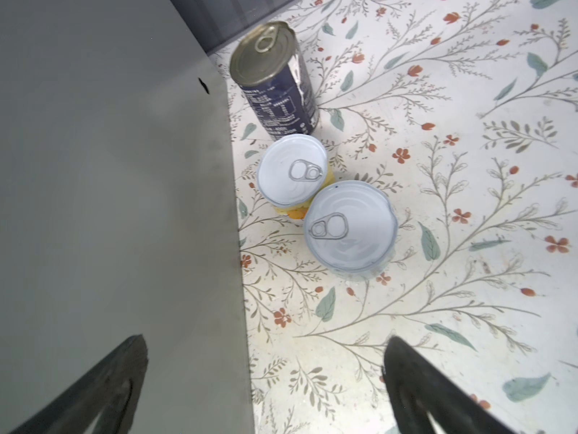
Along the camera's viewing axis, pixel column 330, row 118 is 32.0 cm out.
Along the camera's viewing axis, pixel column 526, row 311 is 20.9 cm out.
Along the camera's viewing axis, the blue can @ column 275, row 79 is 23.4 cm out.
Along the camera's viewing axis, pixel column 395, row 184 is 26.9 cm out.
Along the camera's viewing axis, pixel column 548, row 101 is 24.8 cm out.
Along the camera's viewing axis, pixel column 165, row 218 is 19.6 cm out.
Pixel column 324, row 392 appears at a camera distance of 23.2 cm.
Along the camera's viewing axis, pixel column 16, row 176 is 10.4 cm out.
